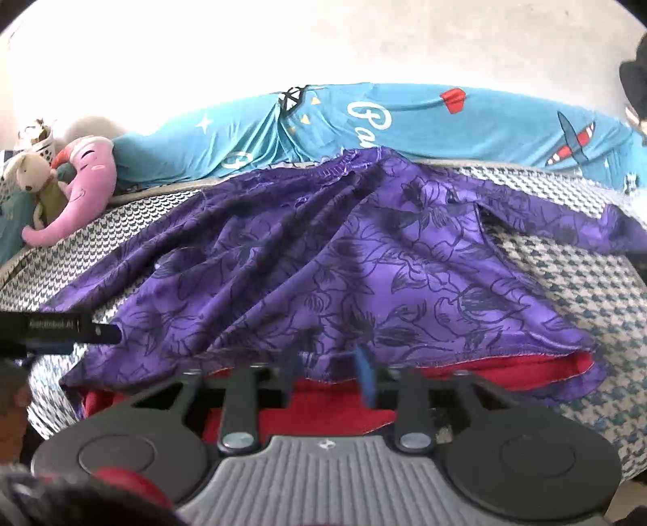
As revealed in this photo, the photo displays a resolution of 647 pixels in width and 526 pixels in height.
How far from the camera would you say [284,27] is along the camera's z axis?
0.499m

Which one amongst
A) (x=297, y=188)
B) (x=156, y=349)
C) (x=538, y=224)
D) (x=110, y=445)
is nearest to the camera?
(x=110, y=445)

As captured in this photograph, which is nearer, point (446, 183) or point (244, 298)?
point (244, 298)

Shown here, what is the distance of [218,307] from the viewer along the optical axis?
24.9 centimetres

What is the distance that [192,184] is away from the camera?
0.602 metres

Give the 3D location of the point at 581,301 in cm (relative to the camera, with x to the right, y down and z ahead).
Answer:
(24.9, 2.1, 21.6)

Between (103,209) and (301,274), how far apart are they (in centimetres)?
57.4

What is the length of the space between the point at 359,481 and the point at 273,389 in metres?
0.044

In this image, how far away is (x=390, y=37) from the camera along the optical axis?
19.32 inches

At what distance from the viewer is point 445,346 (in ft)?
0.672

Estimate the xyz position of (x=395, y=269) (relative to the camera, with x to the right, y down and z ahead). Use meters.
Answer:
(0.067, -0.010, 0.289)

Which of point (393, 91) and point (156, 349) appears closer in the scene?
point (156, 349)

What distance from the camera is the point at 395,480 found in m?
0.046

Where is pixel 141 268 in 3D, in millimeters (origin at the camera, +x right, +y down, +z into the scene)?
(-245, -14, 349)

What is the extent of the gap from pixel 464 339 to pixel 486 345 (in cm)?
1.8

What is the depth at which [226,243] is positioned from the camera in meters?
0.359

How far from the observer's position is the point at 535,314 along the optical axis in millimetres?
200

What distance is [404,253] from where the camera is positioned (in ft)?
1.004

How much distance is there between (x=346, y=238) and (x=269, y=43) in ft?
1.795

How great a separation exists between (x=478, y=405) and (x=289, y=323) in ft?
0.627

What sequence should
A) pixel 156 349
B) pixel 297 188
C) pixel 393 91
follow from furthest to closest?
pixel 393 91 > pixel 297 188 > pixel 156 349

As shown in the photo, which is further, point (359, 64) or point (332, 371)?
point (359, 64)

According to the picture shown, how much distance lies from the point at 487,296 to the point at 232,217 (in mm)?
340
